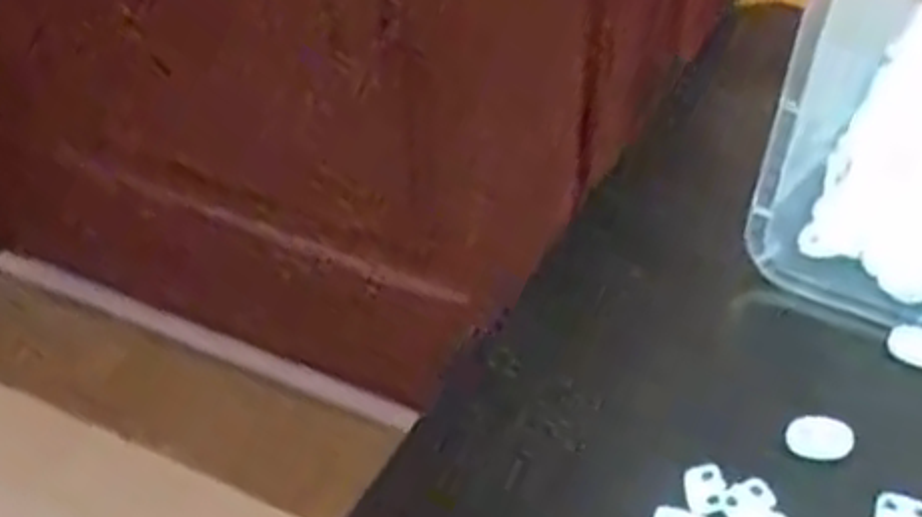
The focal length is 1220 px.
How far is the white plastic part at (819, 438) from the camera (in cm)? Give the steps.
Endpoints: (784, 439), (855, 439)
Actual size ≈ 2.5 cm
Apparent size = 855 − 784 = 71 px
Depth = focal length × actual size ÷ apparent size = 1220 × 2.5 ÷ 71 = 43.0 cm
